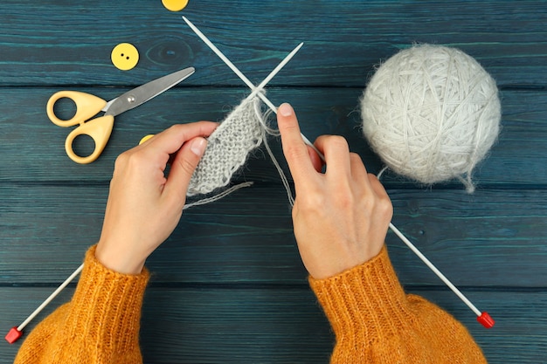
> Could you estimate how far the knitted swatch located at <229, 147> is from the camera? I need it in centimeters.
57.0
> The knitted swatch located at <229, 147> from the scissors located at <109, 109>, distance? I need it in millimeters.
137
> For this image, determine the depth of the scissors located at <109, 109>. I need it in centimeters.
62.5
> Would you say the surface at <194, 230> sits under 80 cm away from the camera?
Yes.
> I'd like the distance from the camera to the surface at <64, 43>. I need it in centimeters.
64.0
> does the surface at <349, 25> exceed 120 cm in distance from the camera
No.
